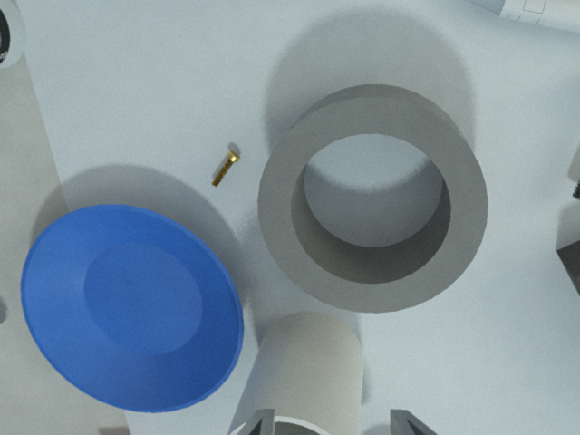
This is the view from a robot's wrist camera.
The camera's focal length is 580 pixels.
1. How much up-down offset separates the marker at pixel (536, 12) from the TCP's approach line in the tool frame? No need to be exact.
Up by 6 inches.
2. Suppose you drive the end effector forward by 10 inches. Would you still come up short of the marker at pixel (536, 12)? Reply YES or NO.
NO.
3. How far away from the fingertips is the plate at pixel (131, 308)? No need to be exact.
About 10 inches.
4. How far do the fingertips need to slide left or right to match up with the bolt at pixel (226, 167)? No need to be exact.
Left by 2 inches.
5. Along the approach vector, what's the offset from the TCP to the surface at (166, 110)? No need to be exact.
About 7 inches.
